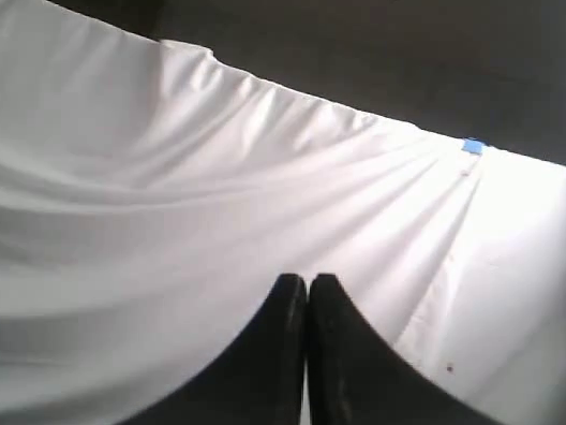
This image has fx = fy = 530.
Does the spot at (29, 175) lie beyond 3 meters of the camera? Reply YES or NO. NO
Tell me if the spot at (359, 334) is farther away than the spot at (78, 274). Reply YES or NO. NO
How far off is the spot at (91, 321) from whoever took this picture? 1.50 meters
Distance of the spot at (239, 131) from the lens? 1.47 meters
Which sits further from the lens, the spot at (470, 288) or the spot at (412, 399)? The spot at (470, 288)
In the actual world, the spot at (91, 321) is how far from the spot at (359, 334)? 1.53 meters
